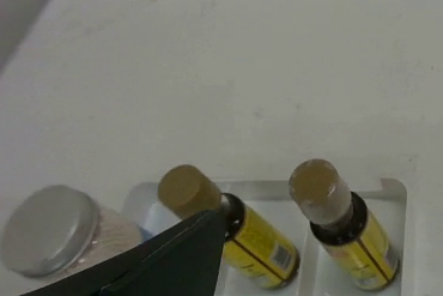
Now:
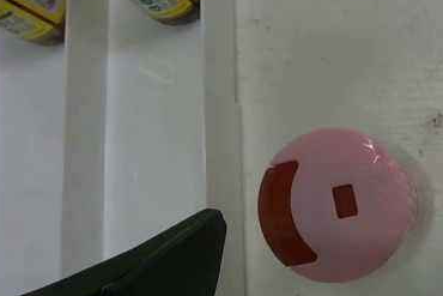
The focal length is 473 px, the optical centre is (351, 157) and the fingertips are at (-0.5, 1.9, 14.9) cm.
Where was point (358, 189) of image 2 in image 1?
out of view
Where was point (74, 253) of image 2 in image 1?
out of view
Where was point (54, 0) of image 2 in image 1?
[288, 264]
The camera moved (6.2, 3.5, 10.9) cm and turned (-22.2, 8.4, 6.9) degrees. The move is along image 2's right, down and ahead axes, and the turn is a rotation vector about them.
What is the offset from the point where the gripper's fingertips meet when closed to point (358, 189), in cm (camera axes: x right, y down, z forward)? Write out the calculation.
In image 1: out of view, so can't triangulate
Depth: about 14.2 cm
Right of the camera = (x - centre x) * depth / focal length = (358 - 351) * 14.2 / 473 = 0.2 cm
Down from the camera = (y - centre y) * depth / focal length = (189 - 157) * 14.2 / 473 = 1.0 cm
From the fingertips = (right, down, depth) - fingertips = (0.2, 1.0, 14.2) - (-0.5, 1.9, 14.9) = (0.7, -0.9, -0.7) cm
Would the fingertips close on that exact spot? maybe
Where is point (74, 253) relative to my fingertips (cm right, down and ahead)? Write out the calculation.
In image 1: out of view, so can't triangulate
Depth: about 24.8 cm
Right of the camera: about -14.7 cm
Down from the camera: about 5.1 cm
From the fingertips = (right, down, depth) - fingertips = (-14.7, 5.1, 24.8) - (-0.5, 1.9, 14.9) = (-14.2, 3.2, 9.9) cm
Would the fingertips close on that exact spot? no
